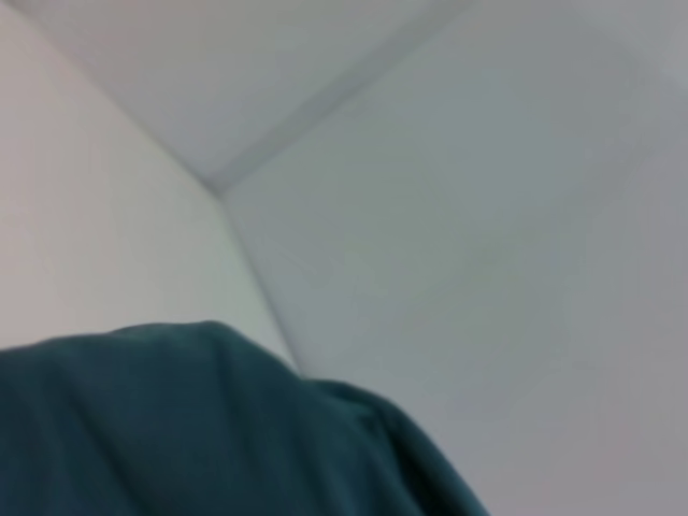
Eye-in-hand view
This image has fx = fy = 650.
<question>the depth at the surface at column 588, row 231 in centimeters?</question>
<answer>~81.6 centimetres</answer>
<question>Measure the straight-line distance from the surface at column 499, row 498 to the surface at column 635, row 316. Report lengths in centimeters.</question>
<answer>~25.4 centimetres</answer>
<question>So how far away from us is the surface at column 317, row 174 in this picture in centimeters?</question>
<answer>~104.7 centimetres</answer>
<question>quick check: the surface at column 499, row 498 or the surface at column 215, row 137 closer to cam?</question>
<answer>the surface at column 499, row 498</answer>
